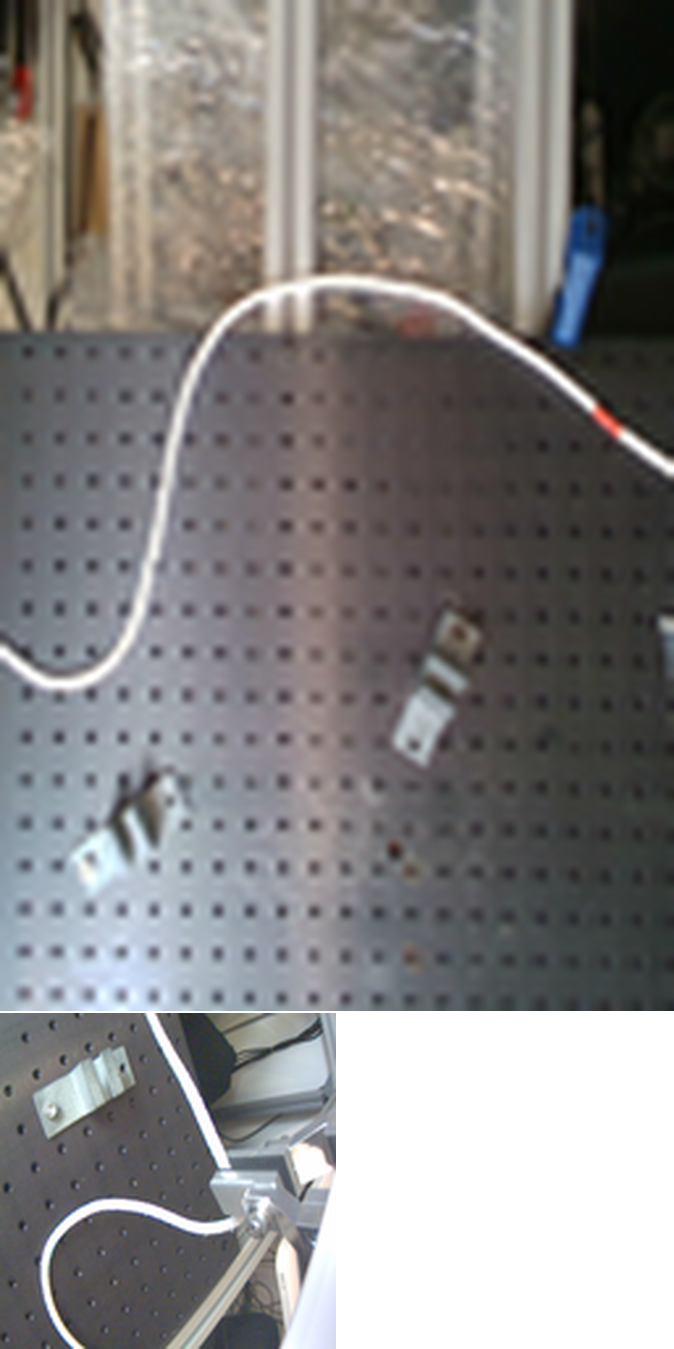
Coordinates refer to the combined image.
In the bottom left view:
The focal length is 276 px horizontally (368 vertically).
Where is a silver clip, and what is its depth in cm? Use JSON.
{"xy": [79, 1092], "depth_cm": 21.5}
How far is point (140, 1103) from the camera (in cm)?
25.7
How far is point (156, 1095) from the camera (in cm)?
26.8
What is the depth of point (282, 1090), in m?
0.934
